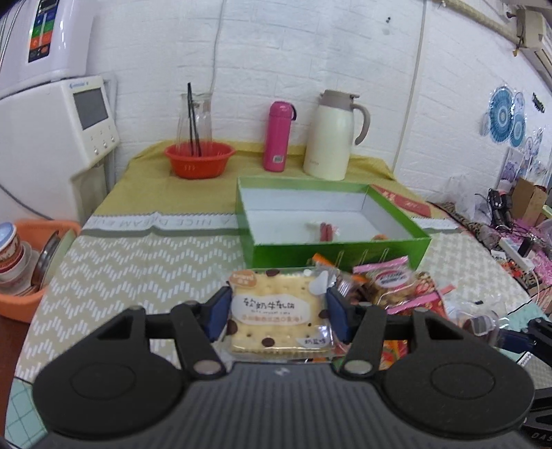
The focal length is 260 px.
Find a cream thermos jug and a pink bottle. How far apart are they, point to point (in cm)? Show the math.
Cream thermos jug: pixel (332, 126), depth: about 66.0 cm
Pink bottle: pixel (282, 113), depth: about 64.5 cm
Gap in the image plane: about 14.0 cm
Depth gap = 66.0 - 64.5 = 1.5 cm
Distance = sqrt(gap in the image plane^2 + depth gap^2) = sqrt(14.0^2 + 1.5^2) = 14.1 cm
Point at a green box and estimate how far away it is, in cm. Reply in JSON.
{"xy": [284, 212], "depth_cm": 49.9}
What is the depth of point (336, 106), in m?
0.637
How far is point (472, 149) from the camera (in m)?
0.937
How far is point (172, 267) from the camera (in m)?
0.324
